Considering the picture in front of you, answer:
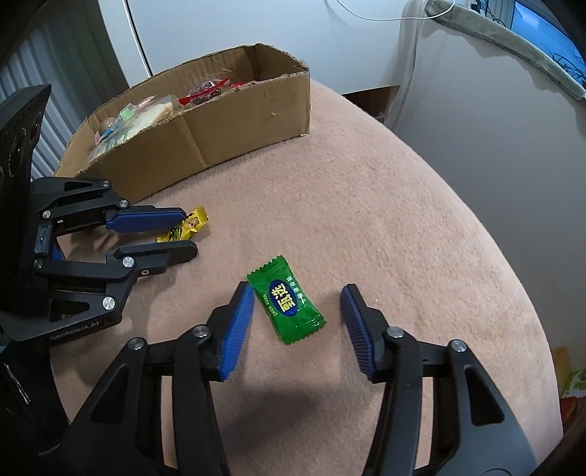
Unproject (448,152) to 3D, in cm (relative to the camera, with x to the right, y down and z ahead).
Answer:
(43.4, -22.4, 49.9)

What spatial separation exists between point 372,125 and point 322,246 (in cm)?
14.2

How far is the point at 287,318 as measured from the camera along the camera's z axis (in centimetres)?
11.5

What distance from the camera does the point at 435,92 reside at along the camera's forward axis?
1.417 ft

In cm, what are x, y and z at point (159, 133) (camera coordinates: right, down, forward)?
(-9.4, -6.9, 12.6)

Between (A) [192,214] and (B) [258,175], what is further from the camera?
(B) [258,175]

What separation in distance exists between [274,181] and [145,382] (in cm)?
15.1

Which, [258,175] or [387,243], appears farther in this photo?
[258,175]

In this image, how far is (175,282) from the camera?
5.24 inches

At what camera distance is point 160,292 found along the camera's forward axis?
0.424 ft

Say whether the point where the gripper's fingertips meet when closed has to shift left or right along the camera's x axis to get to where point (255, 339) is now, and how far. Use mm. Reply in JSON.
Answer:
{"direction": "left", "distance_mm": 23}

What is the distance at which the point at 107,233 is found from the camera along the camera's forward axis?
15.4cm

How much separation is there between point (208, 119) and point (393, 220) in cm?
14.8

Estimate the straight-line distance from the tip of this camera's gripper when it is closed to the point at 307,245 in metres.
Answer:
0.03

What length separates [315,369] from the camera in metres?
0.10

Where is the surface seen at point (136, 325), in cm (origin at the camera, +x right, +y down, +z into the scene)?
(-10.9, 6.4, 11.7)

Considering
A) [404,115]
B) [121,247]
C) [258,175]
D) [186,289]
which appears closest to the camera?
[121,247]

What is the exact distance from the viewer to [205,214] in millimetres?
153

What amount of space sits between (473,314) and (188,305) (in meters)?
0.19

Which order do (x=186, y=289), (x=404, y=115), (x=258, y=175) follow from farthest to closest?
(x=404, y=115)
(x=258, y=175)
(x=186, y=289)

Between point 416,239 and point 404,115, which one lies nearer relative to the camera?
point 416,239

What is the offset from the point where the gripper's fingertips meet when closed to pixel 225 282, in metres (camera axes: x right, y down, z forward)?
(-0.044, -0.006, 0.003)

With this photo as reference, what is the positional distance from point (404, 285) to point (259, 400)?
0.354ft

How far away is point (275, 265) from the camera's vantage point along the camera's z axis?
131 millimetres

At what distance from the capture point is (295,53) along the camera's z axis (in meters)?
0.34

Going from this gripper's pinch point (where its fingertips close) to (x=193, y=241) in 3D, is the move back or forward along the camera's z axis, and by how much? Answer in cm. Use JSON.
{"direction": "forward", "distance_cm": 1.9}

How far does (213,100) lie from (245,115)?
0.03 meters
